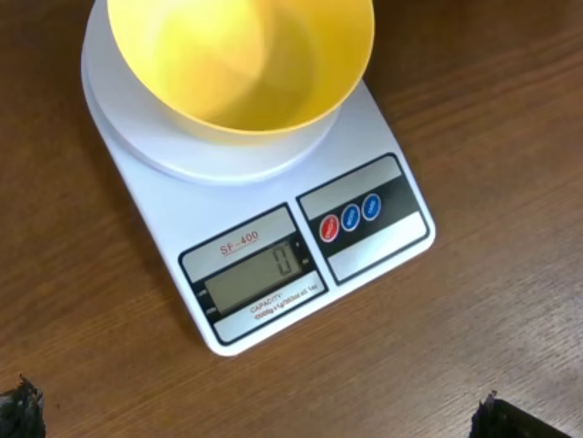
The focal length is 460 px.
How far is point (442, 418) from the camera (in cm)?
27.8
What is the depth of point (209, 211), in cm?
25.0
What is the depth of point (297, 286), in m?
0.258
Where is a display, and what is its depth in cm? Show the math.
Location: (272, 265)
Endpoints: (212, 299), (293, 255)
Apparent size = sqrt((293 - 212)**2 + (299 - 255)**2) = 92 px
Physical size ~ 5.1 cm
Distance from the camera = focal length * physical size / apparent size = 460 * 5.1 / 92 = 25.5 cm
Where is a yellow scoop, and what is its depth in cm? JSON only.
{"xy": [250, 63], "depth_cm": 24.3}
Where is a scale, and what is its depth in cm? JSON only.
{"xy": [287, 218], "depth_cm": 25.8}
